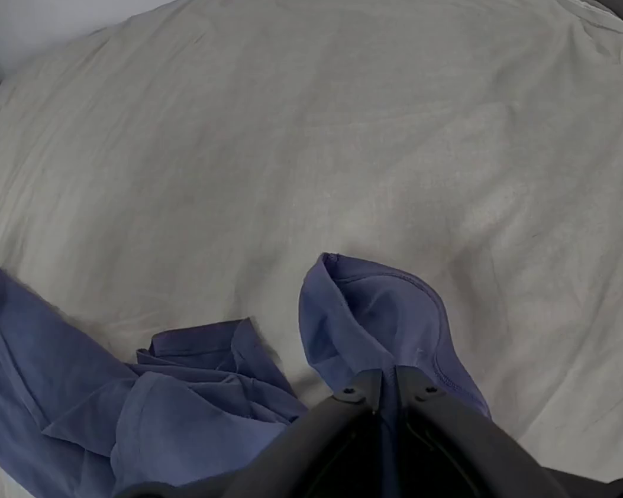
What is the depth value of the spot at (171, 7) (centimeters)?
It's roughly 70.1 cm from the lens.

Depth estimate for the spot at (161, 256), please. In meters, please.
It's 0.278 m away.

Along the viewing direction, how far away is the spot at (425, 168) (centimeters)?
Maybe 25.8 cm.

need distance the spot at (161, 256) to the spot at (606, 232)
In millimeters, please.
Roughly 371 mm in a straight line.

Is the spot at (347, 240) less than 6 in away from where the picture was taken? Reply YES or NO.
NO.

